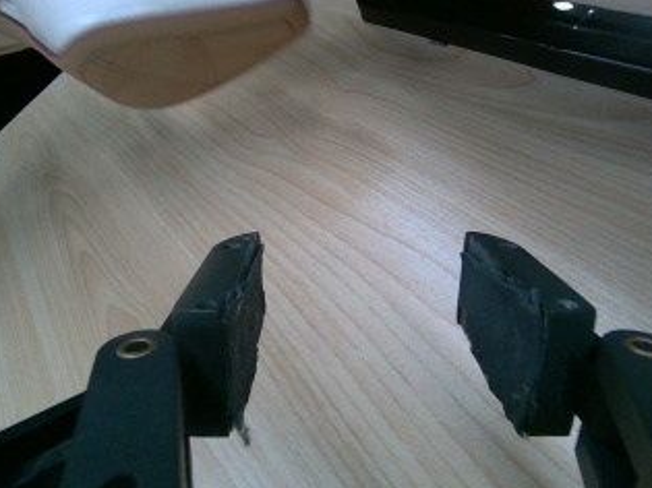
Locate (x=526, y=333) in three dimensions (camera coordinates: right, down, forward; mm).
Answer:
(32, 15, 72)

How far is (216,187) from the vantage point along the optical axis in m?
0.26

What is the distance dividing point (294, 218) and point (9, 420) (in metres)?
0.19

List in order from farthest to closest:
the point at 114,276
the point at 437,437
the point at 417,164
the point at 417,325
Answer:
the point at 114,276 → the point at 417,164 → the point at 417,325 → the point at 437,437

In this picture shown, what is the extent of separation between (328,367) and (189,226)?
0.402 ft

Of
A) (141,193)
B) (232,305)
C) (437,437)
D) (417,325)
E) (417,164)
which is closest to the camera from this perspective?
(232,305)

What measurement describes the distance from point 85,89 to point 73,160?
9.4cm

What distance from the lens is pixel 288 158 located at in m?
0.24

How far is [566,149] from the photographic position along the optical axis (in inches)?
7.00

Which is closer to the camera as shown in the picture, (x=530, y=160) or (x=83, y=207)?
(x=530, y=160)

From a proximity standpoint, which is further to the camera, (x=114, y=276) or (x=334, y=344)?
(x=114, y=276)

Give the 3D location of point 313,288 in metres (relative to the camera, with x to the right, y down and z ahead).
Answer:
(-0.005, 0.019, 0.196)

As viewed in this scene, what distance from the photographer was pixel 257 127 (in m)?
0.27

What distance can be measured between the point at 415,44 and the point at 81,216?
240 mm

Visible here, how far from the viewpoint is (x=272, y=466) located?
6.53 inches

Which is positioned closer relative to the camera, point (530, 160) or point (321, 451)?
point (321, 451)

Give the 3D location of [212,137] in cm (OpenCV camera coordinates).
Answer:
(-7.2, -6.7, 28.5)

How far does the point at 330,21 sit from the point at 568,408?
0.924ft

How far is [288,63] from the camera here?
0.29 metres

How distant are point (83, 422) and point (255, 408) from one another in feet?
0.44

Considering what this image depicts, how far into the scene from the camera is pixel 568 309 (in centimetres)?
6.7

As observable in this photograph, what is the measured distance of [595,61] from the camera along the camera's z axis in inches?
7.10

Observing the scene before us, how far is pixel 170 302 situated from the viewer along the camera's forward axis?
0.750ft
